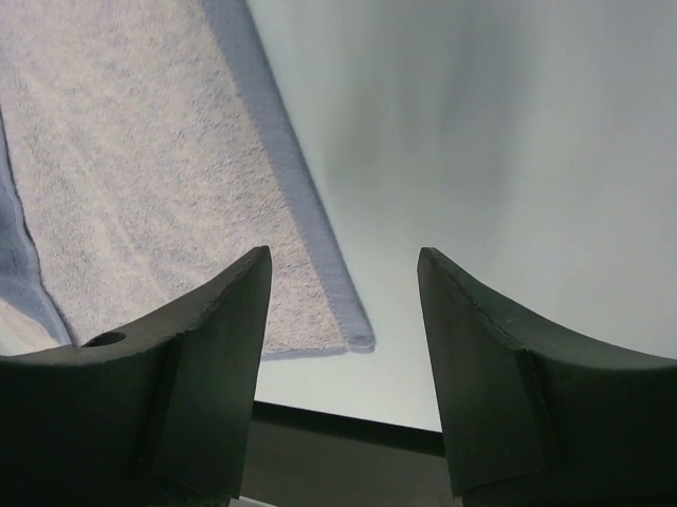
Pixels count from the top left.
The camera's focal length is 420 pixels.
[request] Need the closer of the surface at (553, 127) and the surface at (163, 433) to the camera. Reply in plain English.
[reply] The surface at (163, 433), it seems.
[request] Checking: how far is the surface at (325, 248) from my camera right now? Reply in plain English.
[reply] 21.3 cm from the camera.
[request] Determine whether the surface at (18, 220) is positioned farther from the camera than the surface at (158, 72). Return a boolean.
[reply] true
